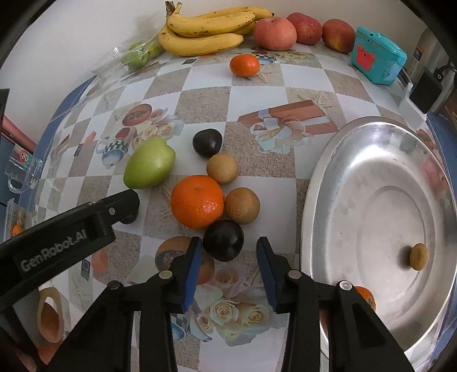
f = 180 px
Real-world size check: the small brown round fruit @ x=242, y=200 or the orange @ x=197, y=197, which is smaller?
the small brown round fruit
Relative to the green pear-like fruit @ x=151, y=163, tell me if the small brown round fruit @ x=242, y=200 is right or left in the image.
right
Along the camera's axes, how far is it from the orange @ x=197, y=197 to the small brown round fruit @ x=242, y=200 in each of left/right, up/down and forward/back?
3.0 cm right, 0.3 cm down, 0.4 cm forward
